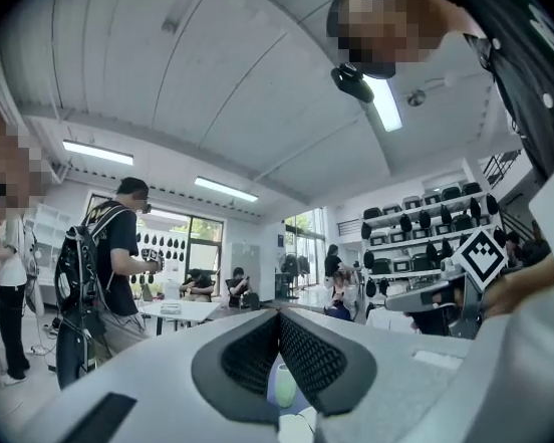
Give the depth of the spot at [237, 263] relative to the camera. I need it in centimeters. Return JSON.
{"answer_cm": 370}
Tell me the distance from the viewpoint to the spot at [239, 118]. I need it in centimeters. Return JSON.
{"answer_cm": 168}
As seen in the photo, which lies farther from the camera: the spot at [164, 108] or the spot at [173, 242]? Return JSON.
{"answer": "spot at [173, 242]"}
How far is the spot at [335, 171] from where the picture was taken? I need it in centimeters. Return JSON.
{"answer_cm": 267}
